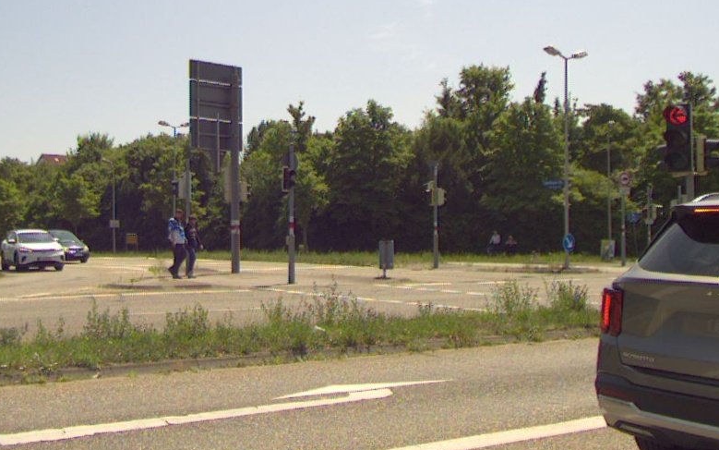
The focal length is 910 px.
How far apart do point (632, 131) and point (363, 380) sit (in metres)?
65.1

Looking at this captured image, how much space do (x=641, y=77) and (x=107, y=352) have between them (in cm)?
6941

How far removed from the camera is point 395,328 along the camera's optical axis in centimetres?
1140

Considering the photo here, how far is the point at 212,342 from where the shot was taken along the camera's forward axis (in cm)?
972

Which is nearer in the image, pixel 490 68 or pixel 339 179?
pixel 339 179

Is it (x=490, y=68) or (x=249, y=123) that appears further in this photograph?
(x=249, y=123)

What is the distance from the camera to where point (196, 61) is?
29348 millimetres

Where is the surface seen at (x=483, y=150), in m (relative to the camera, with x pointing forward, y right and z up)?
(61.65, 7.72, 4.65)

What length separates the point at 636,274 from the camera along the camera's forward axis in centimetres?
542

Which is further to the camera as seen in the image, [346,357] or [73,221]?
[73,221]

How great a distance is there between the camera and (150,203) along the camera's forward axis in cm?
7577

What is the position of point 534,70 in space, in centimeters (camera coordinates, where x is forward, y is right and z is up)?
(7147, 1261, 1104)

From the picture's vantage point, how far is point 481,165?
207ft

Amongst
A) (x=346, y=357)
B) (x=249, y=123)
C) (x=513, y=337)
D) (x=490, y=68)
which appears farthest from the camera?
(x=249, y=123)

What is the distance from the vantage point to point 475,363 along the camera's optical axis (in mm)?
9998

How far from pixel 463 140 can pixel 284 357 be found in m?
55.3

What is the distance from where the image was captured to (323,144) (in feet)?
222

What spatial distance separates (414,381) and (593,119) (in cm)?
6005

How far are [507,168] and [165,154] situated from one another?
23.4m

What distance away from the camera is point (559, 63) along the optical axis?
112 feet

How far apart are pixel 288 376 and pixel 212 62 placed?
22.3m

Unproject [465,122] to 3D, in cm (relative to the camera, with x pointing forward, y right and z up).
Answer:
(6497, 694, 673)

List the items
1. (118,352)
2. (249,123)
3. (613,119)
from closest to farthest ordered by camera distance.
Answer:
(118,352) → (613,119) → (249,123)
